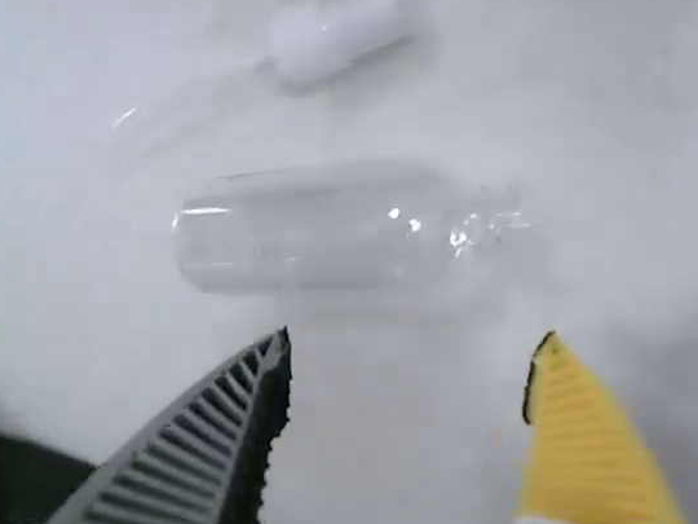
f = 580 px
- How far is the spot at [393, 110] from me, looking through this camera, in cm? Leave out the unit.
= 19.1
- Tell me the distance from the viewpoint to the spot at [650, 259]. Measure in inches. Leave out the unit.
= 6.7
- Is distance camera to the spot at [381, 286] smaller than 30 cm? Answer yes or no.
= yes
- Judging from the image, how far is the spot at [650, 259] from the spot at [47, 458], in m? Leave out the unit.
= 0.391
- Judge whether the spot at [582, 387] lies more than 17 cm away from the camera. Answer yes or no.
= no
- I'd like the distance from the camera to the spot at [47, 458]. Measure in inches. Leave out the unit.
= 15.5
